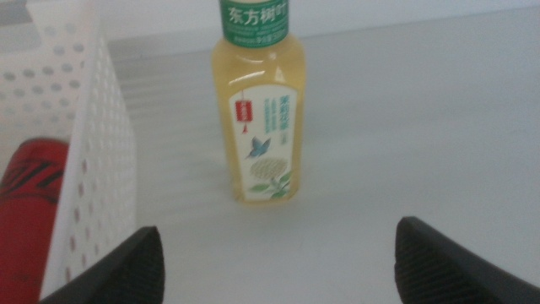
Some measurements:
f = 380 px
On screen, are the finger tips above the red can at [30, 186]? no
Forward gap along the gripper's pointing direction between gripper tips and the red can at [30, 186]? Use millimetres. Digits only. 137
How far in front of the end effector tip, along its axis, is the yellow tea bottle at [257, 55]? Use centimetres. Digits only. 13.4
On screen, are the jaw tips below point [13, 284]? no
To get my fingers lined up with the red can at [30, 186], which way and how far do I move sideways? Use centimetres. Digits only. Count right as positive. -16.8
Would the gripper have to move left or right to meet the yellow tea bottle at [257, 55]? left
